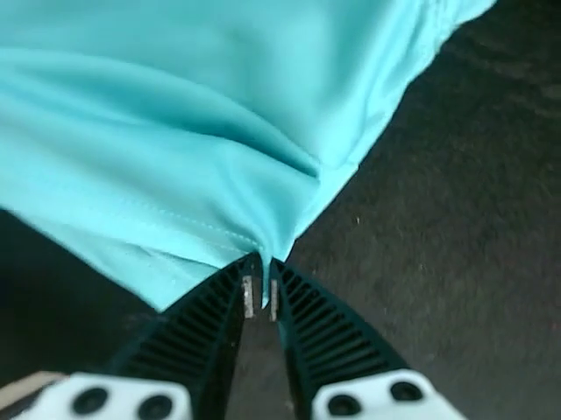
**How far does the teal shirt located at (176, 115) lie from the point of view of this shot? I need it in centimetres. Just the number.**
13.8

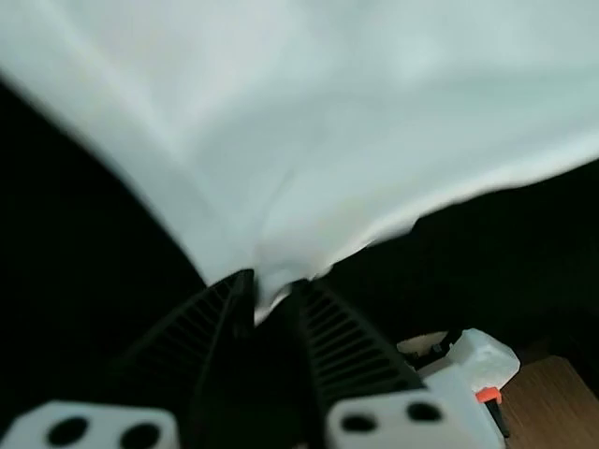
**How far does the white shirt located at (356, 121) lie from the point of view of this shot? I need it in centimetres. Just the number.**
14.7

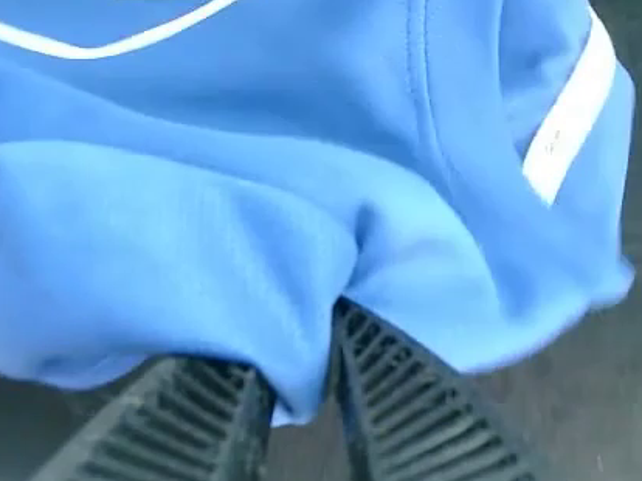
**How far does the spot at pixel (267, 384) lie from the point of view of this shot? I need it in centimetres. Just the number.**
11.6

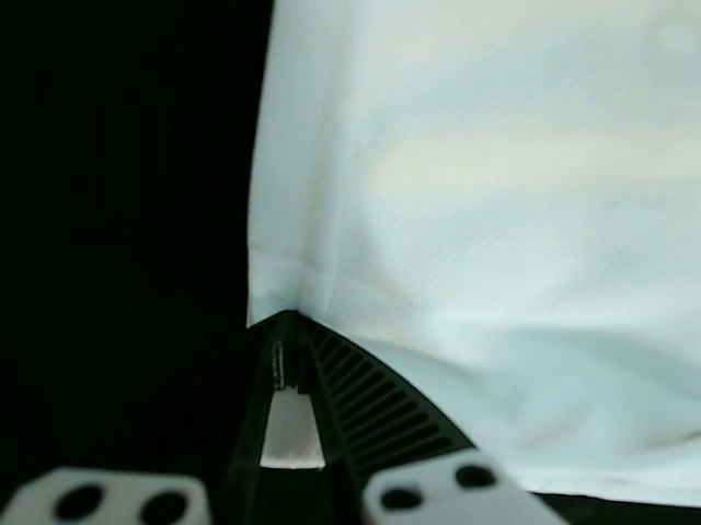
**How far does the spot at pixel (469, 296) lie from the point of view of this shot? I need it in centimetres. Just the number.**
15.8

